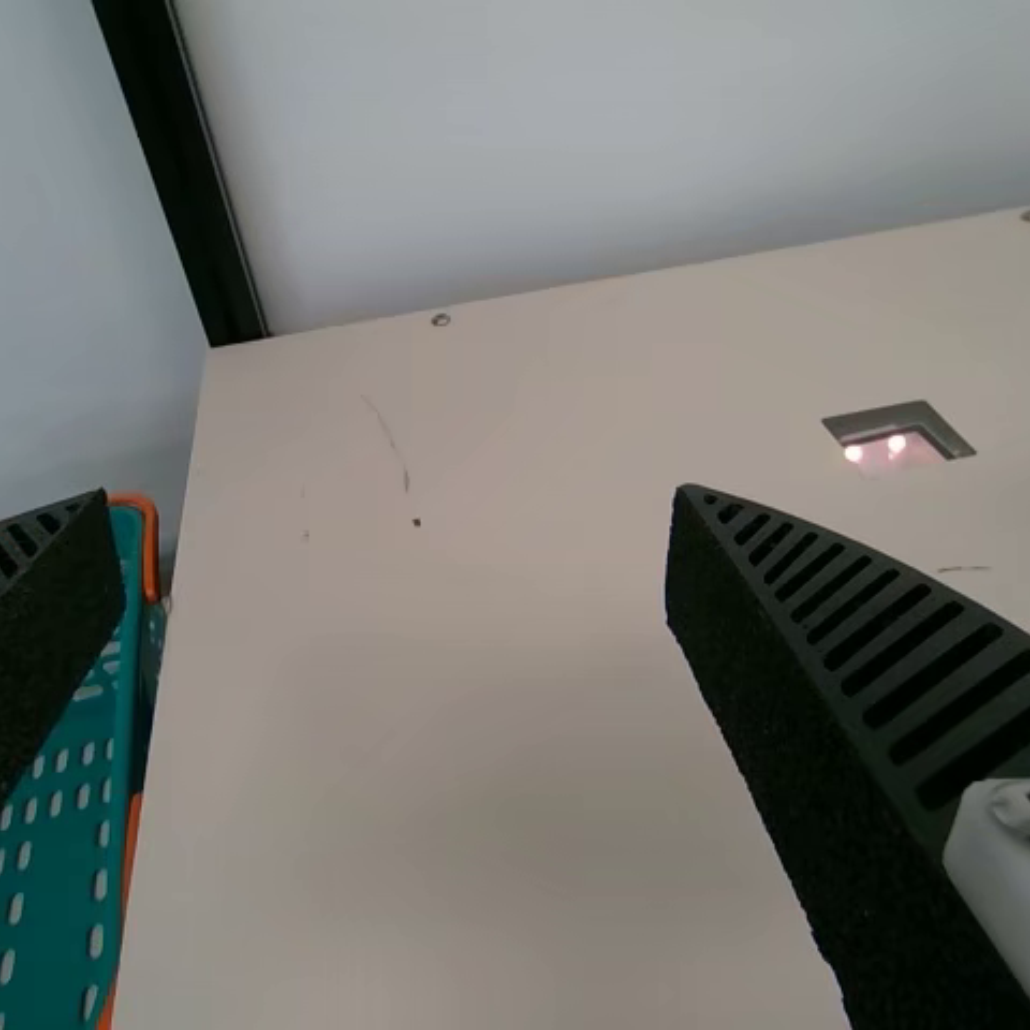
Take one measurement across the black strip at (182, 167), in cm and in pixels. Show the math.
Physical span ≈ 4.1 cm
Edges: (152, 178), (215, 156)
Span in pixels = √((215 - 152)² + (178 - 156)²) = 67 px
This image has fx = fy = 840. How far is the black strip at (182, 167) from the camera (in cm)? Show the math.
Distance = focal length · physical span / span in pixels = 840 · 4.1 / 67 = 51.4 cm
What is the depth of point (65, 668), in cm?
11.3
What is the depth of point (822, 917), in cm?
8.5
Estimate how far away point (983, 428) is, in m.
0.444
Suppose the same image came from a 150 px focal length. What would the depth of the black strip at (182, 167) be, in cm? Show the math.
Distance = focal length · physical span / span in pixels = 150 · 4.1 / 67 = 9.2 cm
